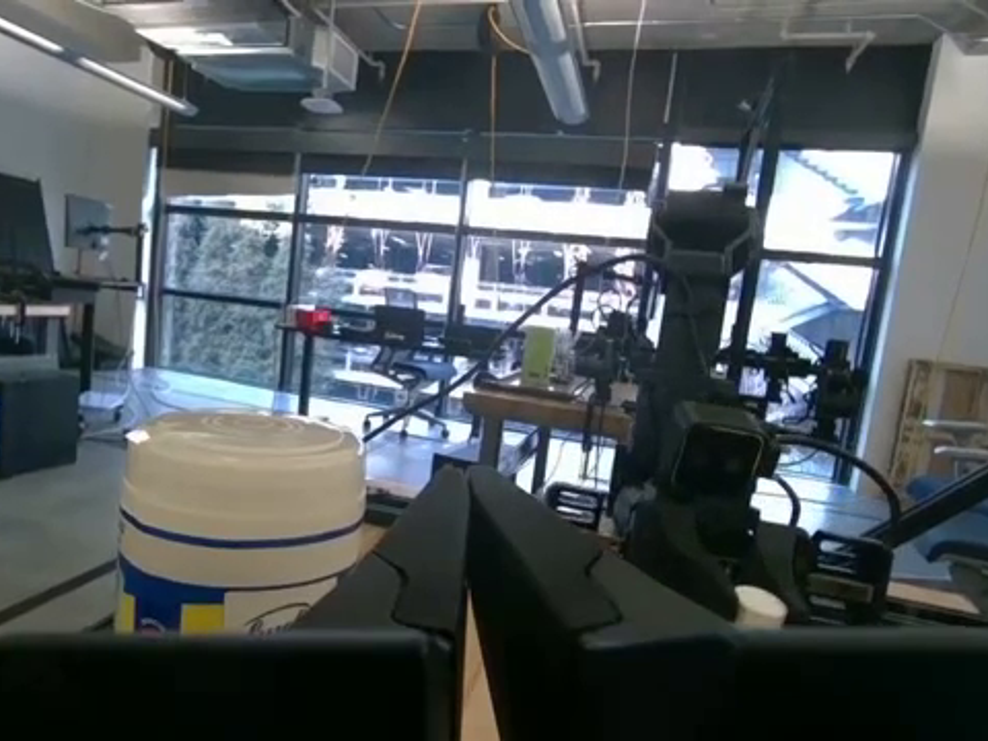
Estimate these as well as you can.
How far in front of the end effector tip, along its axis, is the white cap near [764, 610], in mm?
Approx. 136 mm
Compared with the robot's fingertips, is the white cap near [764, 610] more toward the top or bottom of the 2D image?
Bottom
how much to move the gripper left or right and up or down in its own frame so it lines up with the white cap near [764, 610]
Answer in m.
0.141 m to the right; 0.135 m down
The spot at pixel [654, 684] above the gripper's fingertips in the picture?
No
